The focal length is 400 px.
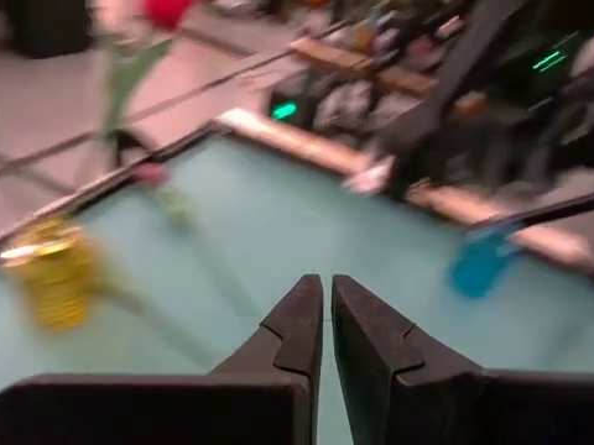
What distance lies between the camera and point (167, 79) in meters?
3.38

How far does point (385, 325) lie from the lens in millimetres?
74

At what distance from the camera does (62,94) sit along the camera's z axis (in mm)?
2724

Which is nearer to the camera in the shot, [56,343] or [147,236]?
[56,343]

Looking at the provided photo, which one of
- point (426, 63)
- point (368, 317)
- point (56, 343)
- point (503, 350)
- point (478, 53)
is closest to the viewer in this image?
point (368, 317)

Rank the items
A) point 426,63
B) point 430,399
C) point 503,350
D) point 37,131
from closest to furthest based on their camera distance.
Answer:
point 430,399 < point 503,350 < point 426,63 < point 37,131

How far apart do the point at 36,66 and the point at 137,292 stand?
11.053 ft

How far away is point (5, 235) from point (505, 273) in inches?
26.94

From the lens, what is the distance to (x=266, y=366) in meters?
0.06

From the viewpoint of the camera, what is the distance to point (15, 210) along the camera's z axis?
67.67 inches

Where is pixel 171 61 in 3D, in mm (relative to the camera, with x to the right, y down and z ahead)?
(-1190, -1527, 3776)

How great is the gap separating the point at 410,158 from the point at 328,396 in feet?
1.26

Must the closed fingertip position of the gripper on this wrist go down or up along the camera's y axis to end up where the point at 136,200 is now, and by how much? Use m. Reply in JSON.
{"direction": "up", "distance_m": 0.051}

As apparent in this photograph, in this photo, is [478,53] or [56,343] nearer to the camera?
[56,343]

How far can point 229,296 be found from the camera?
0.47 m

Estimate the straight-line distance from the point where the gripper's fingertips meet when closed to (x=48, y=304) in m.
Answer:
0.35

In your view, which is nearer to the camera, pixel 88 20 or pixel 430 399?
pixel 430 399

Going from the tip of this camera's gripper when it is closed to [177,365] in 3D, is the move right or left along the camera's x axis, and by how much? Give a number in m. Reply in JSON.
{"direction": "left", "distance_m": 0.124}

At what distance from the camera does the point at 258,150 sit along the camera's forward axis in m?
0.77

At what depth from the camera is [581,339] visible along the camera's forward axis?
0.54m

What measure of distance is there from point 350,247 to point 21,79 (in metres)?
3.12

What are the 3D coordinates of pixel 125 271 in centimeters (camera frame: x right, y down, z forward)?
(-19.8, 5.7, 46.0)

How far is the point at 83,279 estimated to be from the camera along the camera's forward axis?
37.4 centimetres

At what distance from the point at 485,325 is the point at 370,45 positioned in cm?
161.8

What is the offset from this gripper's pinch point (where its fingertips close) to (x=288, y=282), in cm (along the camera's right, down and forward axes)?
(-1.9, 5.6, 39.6)

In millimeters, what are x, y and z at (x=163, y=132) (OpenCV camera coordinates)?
(-864, -581, 2591)

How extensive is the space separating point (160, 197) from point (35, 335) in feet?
0.87
